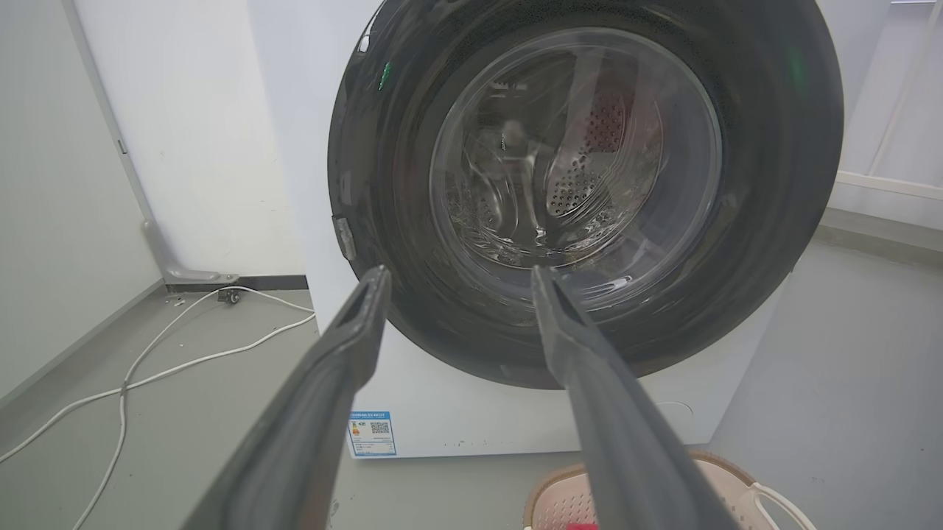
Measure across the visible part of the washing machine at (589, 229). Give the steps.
Actual size: about 55.6 cm
Edges: (298, 229), (814, 229)
Size in pixels = 814 - 298 = 516 px
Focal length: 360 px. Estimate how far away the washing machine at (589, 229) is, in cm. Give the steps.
Distance = focal length * actual size / size in pixels = 360 * 55.6 / 516 = 38.8 cm
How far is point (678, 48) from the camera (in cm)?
32.4
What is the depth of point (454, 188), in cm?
42.6
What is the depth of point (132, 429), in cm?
74.5
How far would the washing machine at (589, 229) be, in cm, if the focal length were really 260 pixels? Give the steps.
Distance = focal length * actual size / size in pixels = 260 * 55.6 / 516 = 28.0 cm
